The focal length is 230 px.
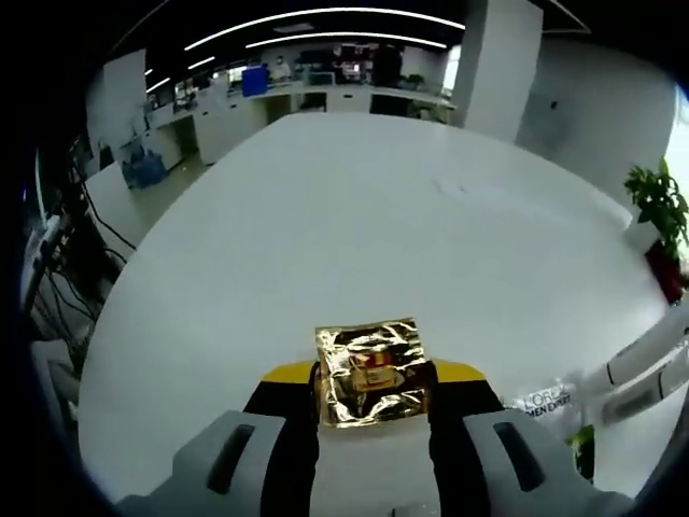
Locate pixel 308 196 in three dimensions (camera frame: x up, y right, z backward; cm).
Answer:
(8.9, -7.5, -27.8)

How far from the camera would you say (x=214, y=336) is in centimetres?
14.4

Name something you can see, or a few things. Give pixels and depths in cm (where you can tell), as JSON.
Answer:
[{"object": "white desk", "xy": [355, 215], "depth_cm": 25.4}, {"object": "gold foil sachet", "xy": [369, 369], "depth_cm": 11.9}, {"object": "standing tubes", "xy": [646, 366]}]

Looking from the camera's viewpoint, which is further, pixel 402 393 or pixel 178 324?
pixel 178 324

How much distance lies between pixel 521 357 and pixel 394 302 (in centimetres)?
12.3

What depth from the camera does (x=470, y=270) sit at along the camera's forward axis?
0.211m

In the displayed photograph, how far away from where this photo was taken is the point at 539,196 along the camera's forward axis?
0.380m

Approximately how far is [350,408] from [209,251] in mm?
210

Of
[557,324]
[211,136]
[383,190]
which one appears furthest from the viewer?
[211,136]

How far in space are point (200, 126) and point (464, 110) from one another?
2.882 meters

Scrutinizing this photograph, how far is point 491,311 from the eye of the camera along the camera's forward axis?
0.587ft

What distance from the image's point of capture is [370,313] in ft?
0.567

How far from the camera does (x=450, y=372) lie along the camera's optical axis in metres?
0.086

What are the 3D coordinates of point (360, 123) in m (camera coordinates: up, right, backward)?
(0.425, -0.020, -0.586)

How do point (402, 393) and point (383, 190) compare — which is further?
point (383, 190)

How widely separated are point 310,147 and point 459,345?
438 millimetres

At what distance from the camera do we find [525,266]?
222 mm

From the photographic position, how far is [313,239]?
22.4 cm
